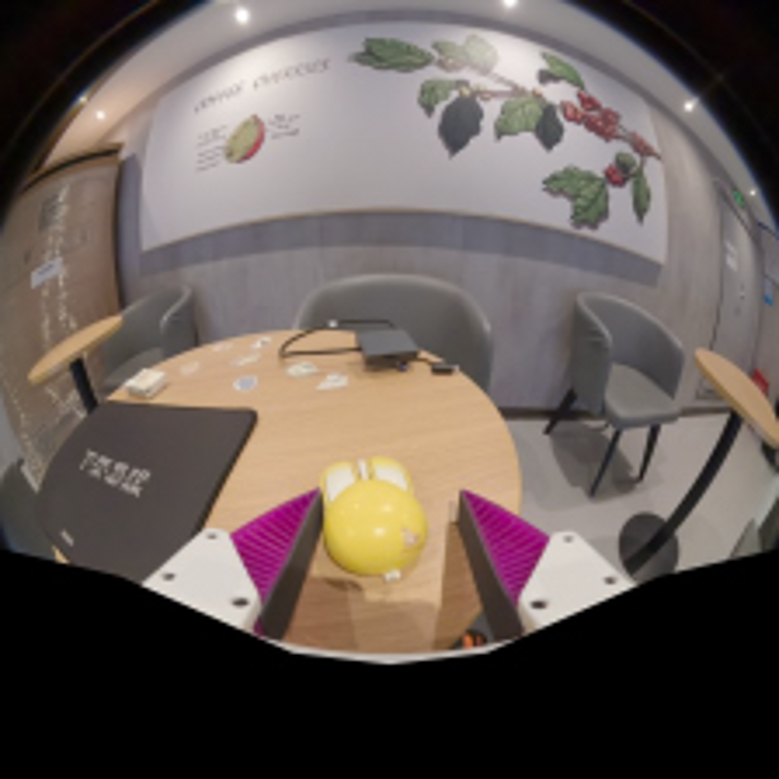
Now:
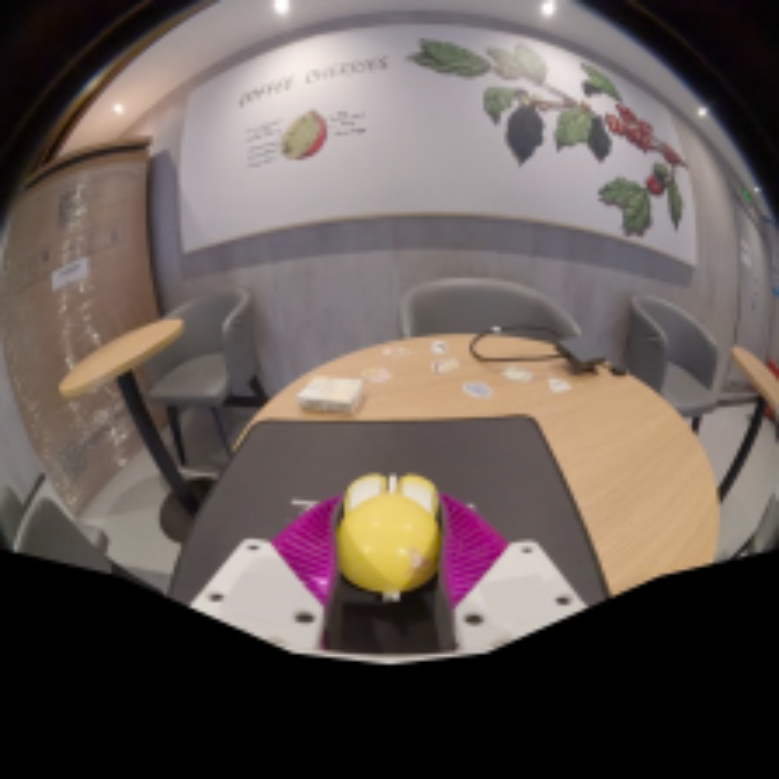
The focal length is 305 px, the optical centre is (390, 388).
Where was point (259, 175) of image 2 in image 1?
[204, 179]
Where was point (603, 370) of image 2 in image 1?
[422, 367]
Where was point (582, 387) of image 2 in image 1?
[364, 385]
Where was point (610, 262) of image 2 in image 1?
[555, 257]
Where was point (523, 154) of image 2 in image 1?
[455, 145]
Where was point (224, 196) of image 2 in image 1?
[175, 199]
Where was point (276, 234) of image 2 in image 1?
[217, 234]
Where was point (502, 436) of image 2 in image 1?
[214, 425]
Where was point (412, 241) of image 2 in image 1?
[337, 238]
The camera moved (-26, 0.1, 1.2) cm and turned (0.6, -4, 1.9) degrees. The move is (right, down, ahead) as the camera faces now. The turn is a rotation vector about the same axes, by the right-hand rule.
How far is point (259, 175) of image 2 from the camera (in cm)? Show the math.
Match in image 1: (204, 179)
Lens distortion: too large to triangulate
Depth ~ 104.1 cm
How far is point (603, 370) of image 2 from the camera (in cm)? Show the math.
Match in image 1: (422, 367)
Lens distortion: too large to triangulate
Depth ~ 38.3 cm
